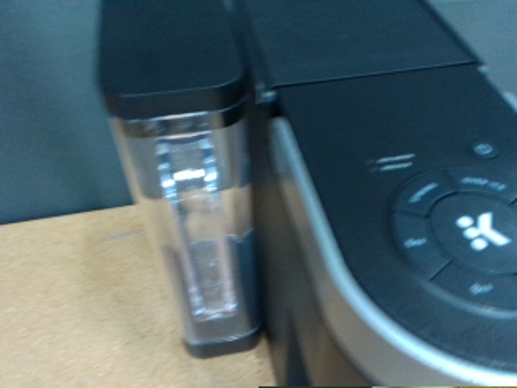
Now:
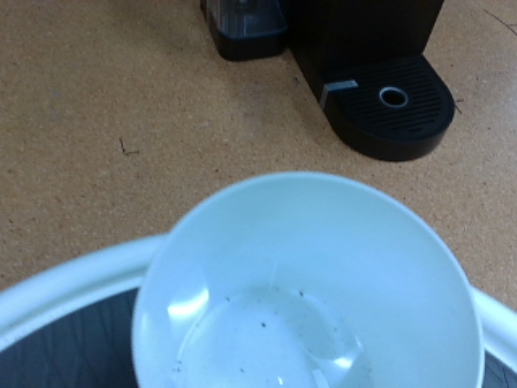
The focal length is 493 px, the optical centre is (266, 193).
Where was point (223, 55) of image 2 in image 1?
[189, 350]
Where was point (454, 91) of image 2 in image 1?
out of view
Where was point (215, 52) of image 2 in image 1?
[181, 343]
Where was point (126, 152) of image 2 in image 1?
out of view
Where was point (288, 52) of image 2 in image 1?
[263, 345]
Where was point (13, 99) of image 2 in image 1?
out of view
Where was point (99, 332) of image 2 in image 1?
out of view
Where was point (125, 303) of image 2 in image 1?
out of view
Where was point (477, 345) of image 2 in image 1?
out of view
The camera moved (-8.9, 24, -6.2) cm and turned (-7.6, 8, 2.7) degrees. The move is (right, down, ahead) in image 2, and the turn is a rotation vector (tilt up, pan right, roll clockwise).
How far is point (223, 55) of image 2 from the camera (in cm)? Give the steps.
Same point in image 1: (189, 350)
Lens distortion: small
Corrected for the turn = (189, 350) rotated by (7.6, -8, -2.7) degrees = (126, 289)
Parallax in y = 289 - 55 = 234 px
Pixels from centre = 289 - 193 = 96 px
Depth = (focal length × move down - pixels from centre × move ahead) / parallax = (493 × 24 - 96 × (-6.2)) / 234 = (11832 - (-595.2)) / 234 = 12427.2 / 234 = 53.1 cm
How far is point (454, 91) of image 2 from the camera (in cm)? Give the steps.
Same point in image 1: out of view, so can't triangulate
Depth ≈ 53.6 cm
